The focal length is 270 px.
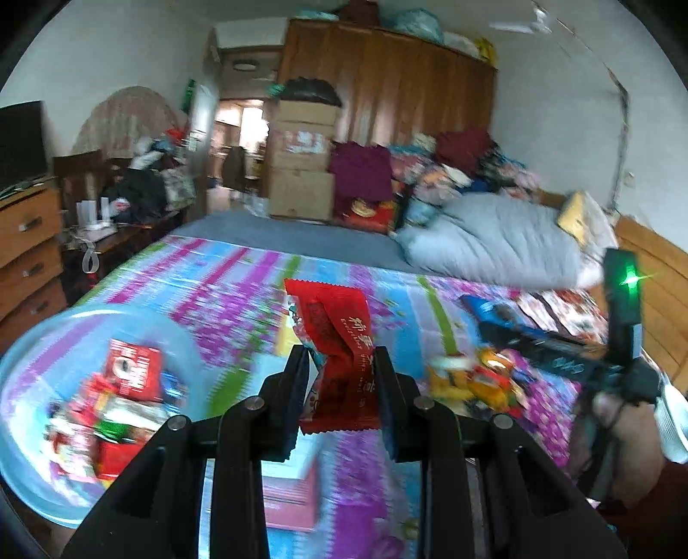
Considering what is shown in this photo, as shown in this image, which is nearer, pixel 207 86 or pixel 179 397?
pixel 179 397

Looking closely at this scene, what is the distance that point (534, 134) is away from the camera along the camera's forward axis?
1285 millimetres

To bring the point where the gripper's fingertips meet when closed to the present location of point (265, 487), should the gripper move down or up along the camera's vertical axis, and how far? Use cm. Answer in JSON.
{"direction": "down", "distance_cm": 19.6}

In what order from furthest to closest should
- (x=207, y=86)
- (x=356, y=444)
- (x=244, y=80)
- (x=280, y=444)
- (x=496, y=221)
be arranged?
(x=244, y=80) → (x=207, y=86) → (x=496, y=221) → (x=356, y=444) → (x=280, y=444)

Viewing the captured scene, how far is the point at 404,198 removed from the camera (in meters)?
1.76

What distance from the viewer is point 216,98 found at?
199.1 cm

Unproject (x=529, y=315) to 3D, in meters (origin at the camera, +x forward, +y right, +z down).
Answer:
(0.803, 0.692, 0.109)

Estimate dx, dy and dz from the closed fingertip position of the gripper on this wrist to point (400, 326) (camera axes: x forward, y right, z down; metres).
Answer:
(0.524, 0.144, 0.066)

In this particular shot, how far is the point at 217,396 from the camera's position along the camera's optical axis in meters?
0.36

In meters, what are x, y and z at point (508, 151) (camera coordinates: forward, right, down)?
(1.591, 1.307, -1.068)

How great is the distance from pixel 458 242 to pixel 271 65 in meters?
2.98

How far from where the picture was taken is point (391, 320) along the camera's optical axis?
67.1 centimetres

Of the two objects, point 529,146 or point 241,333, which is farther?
point 529,146

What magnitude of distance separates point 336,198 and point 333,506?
5.560 feet

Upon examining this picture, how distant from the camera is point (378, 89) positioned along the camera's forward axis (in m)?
1.71

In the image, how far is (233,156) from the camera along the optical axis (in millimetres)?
3656

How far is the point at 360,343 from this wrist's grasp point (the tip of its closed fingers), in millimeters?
21

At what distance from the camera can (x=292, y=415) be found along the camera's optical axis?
80 mm

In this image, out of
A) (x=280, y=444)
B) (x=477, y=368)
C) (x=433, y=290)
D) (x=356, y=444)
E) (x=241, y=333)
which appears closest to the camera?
(x=280, y=444)

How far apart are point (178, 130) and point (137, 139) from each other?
0.41 metres

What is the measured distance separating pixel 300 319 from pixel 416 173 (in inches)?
72.17

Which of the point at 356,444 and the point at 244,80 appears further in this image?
the point at 244,80

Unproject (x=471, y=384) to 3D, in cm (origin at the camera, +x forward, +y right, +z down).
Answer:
(41.9, 23.4, 17.8)

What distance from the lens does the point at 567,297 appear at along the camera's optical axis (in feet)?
2.54

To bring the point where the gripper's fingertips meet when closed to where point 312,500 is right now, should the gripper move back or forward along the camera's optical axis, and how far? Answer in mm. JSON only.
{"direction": "forward", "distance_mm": 104}

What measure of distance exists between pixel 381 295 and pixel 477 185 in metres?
1.32

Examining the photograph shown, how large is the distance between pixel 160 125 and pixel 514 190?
2790mm
